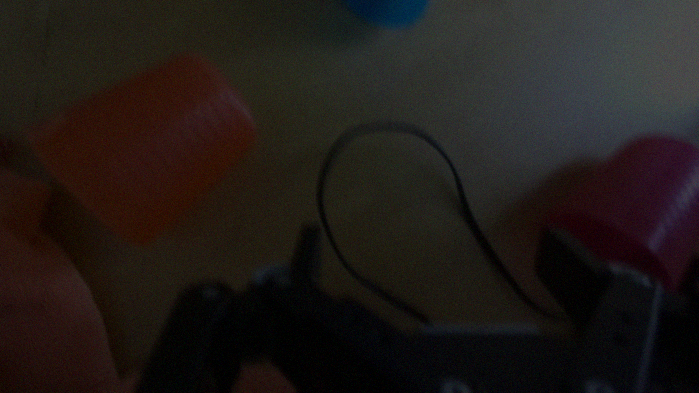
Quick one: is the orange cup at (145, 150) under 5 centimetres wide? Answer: no
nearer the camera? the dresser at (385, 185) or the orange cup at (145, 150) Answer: the orange cup
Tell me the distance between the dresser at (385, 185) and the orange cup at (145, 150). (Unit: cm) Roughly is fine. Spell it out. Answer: fourteen centimetres
